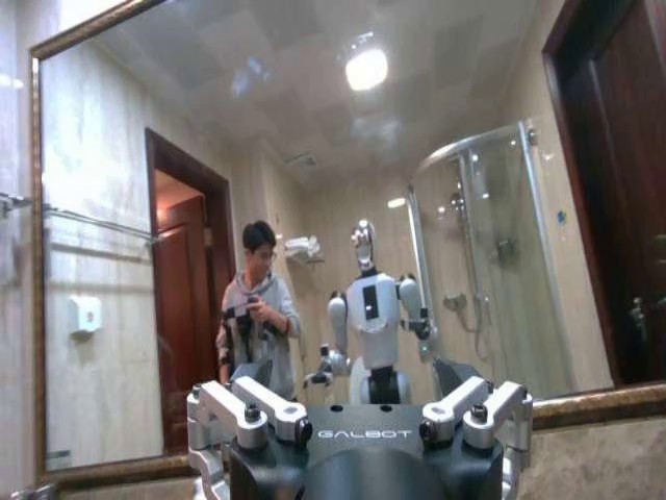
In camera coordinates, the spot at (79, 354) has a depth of 1.35 metres.
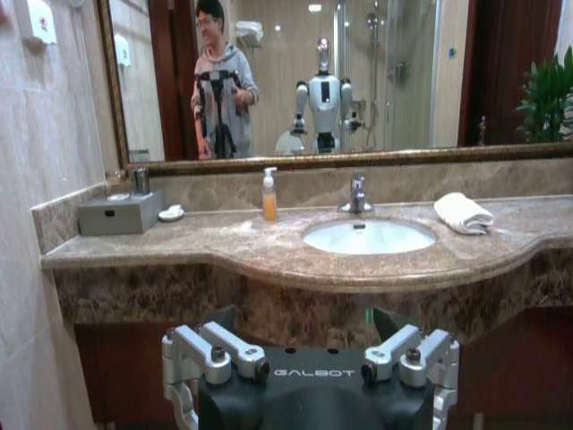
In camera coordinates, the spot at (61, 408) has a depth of 1.05 metres.
